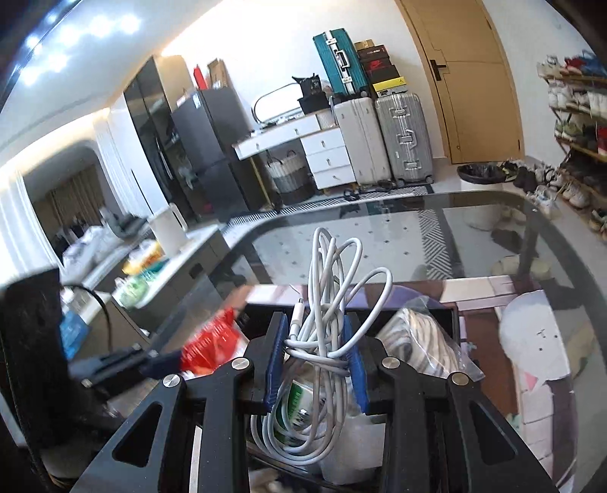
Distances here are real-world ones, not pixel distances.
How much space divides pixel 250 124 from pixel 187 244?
5.771 feet

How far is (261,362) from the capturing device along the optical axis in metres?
0.082

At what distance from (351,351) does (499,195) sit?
50.8 cm

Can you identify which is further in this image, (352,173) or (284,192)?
(284,192)

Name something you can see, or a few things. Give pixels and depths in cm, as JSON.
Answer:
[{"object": "slack bag", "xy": [425, 341], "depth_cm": 10.9}]

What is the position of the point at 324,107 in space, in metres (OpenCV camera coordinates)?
(0.076, -1.240, 1.561)

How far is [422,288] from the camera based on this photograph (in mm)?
252

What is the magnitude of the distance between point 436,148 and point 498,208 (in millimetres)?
1943

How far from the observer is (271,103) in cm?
187.8

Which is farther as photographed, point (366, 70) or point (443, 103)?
point (443, 103)

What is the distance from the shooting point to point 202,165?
208.7cm

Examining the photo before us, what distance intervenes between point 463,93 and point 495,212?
6.707 ft

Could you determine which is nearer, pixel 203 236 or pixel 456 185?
pixel 203 236

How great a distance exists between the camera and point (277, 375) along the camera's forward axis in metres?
0.084

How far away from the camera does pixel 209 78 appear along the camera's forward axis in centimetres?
176.9

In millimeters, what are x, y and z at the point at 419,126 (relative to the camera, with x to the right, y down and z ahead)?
(752, -987, 1353)

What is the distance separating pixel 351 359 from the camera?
9.3 cm

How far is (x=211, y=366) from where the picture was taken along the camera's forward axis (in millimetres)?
126
